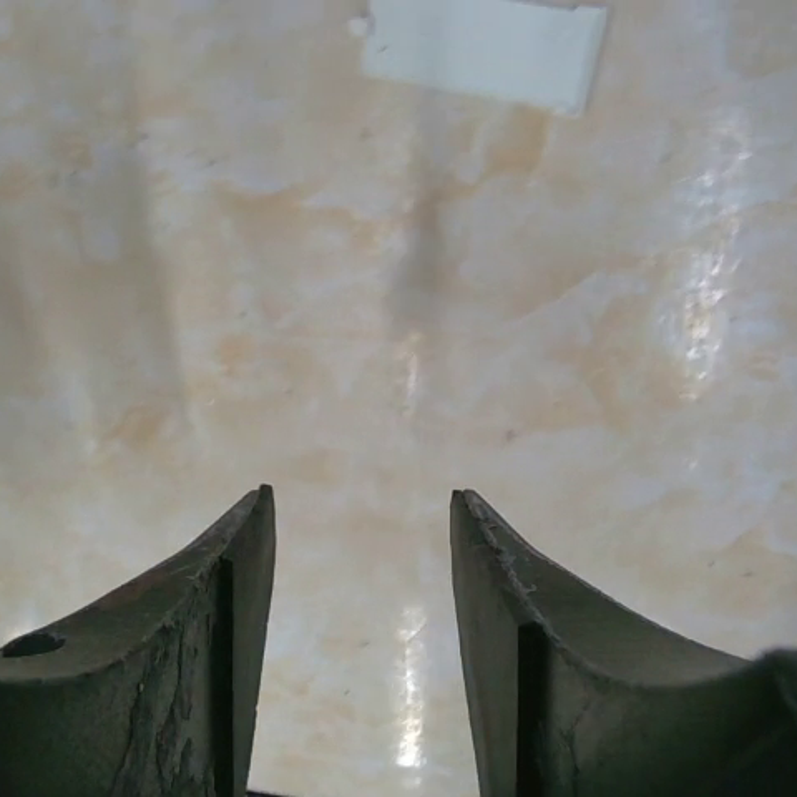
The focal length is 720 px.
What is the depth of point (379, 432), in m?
0.242
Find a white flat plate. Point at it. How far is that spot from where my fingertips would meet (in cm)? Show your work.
Where the fingertips would meet: pixel (361, 502), depth ≈ 14.9 cm
White flat plate: pixel (485, 47), depth ≈ 19.2 cm
Ahead = object depth - fingertip depth = 19.2 - 14.9 = 4.3 cm
Right of the fingertips ≈ 3.2 cm
Down from the fingertips ≈ -11.6 cm
Straight-line distance = sqrt(ahead^2 + right^2 + down^2) = sqrt(4.3^2 + 3.2^2 + (-11.6)^2) = 12.8 cm
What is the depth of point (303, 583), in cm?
27.2
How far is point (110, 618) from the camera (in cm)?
8.2
